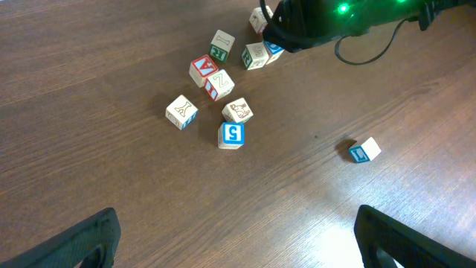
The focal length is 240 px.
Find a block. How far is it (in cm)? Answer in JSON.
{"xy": [181, 111], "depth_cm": 31.8}
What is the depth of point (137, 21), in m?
0.371
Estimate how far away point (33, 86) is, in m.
0.303
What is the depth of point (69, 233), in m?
0.071
